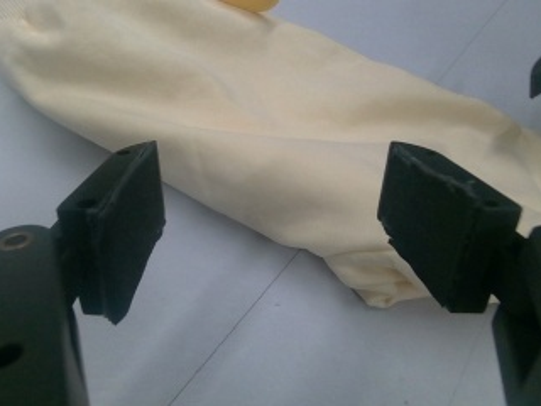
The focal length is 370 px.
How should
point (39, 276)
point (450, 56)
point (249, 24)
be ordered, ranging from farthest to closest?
point (450, 56)
point (249, 24)
point (39, 276)

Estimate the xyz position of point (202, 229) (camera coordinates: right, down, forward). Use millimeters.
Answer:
(-35, 13, 185)

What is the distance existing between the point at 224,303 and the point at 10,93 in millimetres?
172

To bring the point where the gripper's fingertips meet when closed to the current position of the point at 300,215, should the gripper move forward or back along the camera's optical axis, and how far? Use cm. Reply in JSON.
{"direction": "forward", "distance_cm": 6.4}

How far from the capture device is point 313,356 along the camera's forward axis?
0.164 metres

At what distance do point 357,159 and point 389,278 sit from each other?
5.8 cm

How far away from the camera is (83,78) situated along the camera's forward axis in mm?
179

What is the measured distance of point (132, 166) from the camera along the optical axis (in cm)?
9.1

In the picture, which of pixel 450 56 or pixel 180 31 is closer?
pixel 180 31

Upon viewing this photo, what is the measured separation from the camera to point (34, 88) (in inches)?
6.86

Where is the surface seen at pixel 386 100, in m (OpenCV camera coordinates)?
(0.067, -0.059, 0.217)

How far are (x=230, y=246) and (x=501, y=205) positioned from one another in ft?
0.414

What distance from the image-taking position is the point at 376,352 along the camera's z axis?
17.1 centimetres

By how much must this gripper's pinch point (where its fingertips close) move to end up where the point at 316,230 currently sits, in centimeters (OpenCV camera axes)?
(2.3, 1.7, 6.3)

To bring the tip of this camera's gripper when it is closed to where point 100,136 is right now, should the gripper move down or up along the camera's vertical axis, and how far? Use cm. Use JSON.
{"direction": "up", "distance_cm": 2.8}

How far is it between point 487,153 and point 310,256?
0.406 ft

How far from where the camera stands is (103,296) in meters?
0.079

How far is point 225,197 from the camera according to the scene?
0.567 feet

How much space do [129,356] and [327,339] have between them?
8.7 centimetres

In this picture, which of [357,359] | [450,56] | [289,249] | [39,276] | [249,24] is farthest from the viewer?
[450,56]

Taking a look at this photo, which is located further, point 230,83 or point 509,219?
point 230,83

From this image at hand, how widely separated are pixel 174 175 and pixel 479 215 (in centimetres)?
13.2

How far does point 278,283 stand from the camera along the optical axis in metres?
0.179

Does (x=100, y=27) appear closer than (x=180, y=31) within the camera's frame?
Yes

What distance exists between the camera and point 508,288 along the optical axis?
0.078 m

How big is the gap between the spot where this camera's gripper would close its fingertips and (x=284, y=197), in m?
0.062

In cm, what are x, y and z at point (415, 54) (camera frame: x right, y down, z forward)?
(11.3, -11.7, 29.5)
